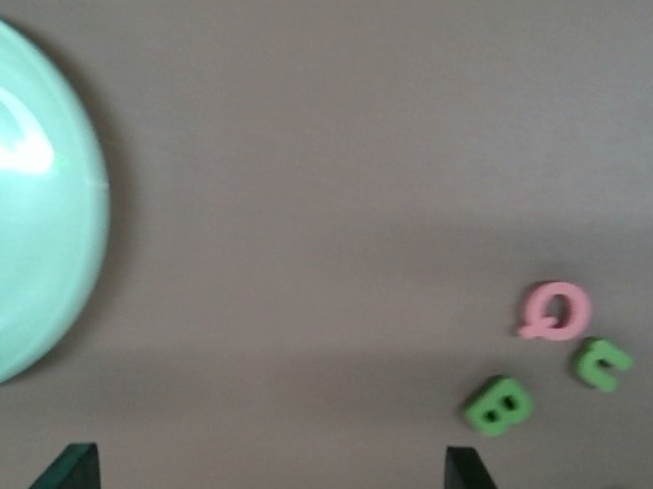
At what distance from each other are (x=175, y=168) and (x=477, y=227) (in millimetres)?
162

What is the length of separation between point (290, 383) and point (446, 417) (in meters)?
0.088

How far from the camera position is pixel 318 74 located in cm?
30.7

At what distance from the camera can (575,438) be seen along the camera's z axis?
0.336 m

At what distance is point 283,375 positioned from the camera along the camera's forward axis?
1.057 feet

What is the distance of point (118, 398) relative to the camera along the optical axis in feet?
1.043

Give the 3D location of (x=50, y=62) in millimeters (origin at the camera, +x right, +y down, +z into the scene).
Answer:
(-140, -92, 298)

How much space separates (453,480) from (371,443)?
0.643 ft

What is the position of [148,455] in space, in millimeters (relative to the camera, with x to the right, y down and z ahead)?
(-97, 116, 322)

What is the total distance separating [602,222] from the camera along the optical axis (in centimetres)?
32.4

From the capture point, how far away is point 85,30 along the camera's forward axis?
0.978 feet

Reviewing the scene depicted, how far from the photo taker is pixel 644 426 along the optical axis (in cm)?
33.7

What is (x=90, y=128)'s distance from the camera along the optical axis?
27.6 centimetres

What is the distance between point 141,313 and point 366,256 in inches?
4.85

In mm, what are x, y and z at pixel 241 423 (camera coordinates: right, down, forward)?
(-46, 98, 323)

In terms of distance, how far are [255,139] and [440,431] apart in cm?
18.8

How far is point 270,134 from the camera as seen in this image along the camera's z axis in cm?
30.9

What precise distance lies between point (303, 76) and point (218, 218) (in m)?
0.085

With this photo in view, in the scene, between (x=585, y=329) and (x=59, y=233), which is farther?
(x=585, y=329)

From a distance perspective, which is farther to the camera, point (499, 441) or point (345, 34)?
point (499, 441)
